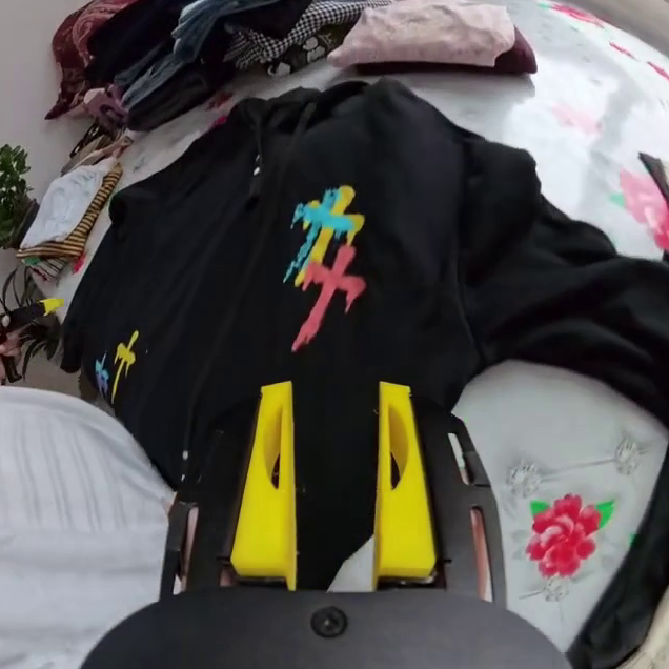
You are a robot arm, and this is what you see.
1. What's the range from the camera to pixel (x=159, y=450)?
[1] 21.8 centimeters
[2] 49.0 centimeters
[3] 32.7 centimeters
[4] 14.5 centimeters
3
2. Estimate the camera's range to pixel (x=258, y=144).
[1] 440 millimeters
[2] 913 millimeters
1
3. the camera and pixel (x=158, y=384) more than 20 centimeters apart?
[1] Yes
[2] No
1
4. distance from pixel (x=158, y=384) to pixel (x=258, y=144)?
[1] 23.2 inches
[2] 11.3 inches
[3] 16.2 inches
3
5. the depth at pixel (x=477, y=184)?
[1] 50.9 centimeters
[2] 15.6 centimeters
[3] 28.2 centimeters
3
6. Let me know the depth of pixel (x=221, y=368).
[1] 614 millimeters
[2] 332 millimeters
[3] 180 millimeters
2
